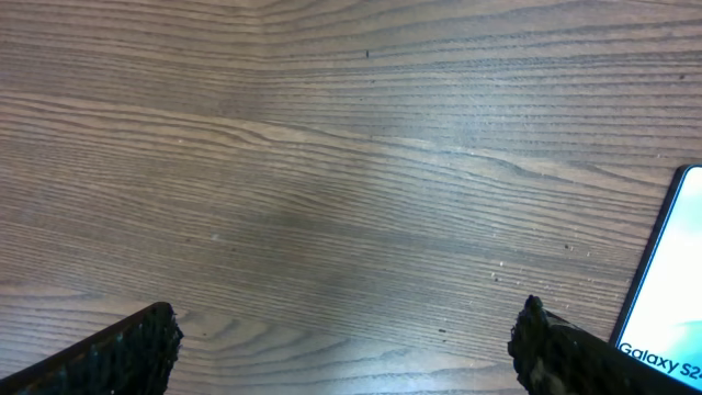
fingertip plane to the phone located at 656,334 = 121 mm
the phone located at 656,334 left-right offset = 227 mm right
